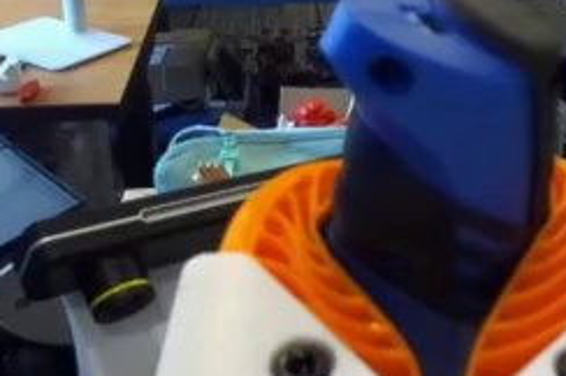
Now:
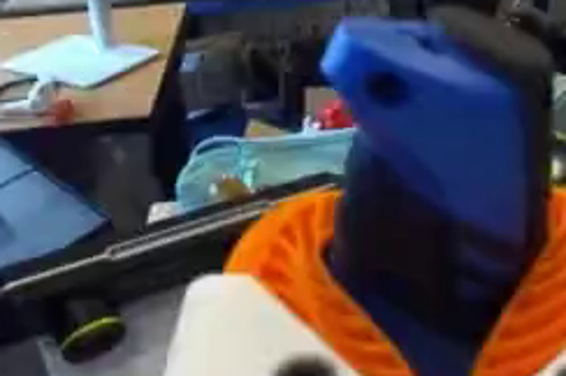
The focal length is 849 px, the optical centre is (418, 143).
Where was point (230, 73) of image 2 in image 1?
[197, 69]
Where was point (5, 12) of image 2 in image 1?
out of view
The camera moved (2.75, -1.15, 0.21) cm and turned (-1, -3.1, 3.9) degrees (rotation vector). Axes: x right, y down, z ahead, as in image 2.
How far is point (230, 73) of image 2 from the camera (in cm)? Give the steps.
In image 1: (197, 69)
Lens distortion: small
With the camera's turn undone = (197, 69) rotated by (1, 3.1, -3.9) degrees = (240, 69)
Shift in x = 240 − 230 = 10 px
Pixels from centre = 240 − 418 = -178 px
Depth = (focal length × move right − pixels from centre × move ahead) / shift = (849 × 2.75 − (-178) × 0.21) / 10 = (2334.75 − (-37.38)) / 10 = 2372.13 / 10 = 237.2 cm
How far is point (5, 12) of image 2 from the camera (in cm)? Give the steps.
In image 1: out of view, so can't triangulate
Depth by eye ≈ 178.0 cm
